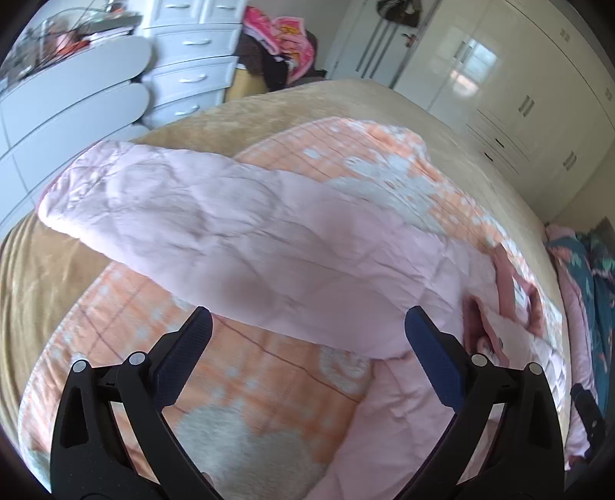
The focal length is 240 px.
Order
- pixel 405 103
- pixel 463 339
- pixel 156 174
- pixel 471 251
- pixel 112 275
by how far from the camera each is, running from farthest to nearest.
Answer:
pixel 405 103 → pixel 471 251 → pixel 463 339 → pixel 156 174 → pixel 112 275

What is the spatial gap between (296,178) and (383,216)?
0.368 feet

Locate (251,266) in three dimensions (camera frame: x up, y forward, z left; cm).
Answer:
(-1.3, 17.8, 4.3)

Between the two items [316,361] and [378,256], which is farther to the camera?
[378,256]

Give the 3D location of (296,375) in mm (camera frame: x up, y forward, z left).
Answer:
(-101, 172, 8)

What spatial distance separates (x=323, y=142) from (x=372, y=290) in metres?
0.283

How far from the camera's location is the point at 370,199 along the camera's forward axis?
332 millimetres

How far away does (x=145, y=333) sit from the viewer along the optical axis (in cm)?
14.5

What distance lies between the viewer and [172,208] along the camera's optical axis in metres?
0.181

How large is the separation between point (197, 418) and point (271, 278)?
126 millimetres

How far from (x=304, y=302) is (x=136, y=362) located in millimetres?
130

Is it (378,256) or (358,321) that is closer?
(358,321)

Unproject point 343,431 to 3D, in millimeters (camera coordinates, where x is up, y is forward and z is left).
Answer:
(-154, 157, -30)

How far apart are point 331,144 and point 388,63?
2.710 metres

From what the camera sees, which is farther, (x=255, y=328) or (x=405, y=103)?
(x=405, y=103)

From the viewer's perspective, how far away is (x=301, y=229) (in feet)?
0.723

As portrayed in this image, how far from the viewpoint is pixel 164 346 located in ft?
0.235

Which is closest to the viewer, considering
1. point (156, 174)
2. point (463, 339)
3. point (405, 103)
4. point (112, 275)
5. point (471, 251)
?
point (112, 275)

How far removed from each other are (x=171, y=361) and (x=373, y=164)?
0.415 meters

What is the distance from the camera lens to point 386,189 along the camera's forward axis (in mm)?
366

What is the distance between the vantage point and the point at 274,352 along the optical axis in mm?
177

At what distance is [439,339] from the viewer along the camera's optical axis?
77 millimetres

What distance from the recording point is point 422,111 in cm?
104.7
